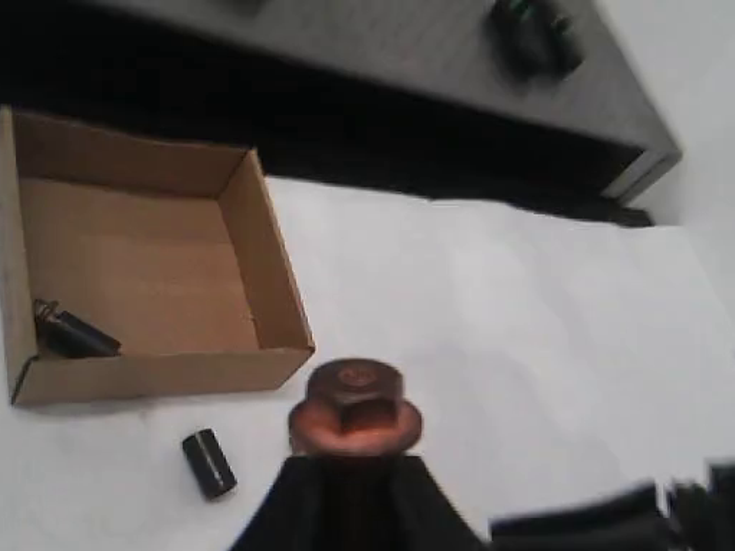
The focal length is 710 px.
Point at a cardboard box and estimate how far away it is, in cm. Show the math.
Location: (150, 236)
Endpoints: (142, 138), (159, 395)
Apparent span = √((159 − 142)² + (395 − 138)²) = 258 px
Real span ≈ 15.5 cm
Depth = focal length × real span / apparent span = 710 × 15.5 / 258 = 42.7 cm
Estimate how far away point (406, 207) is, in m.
0.600
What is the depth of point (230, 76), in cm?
52.0
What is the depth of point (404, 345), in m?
0.514
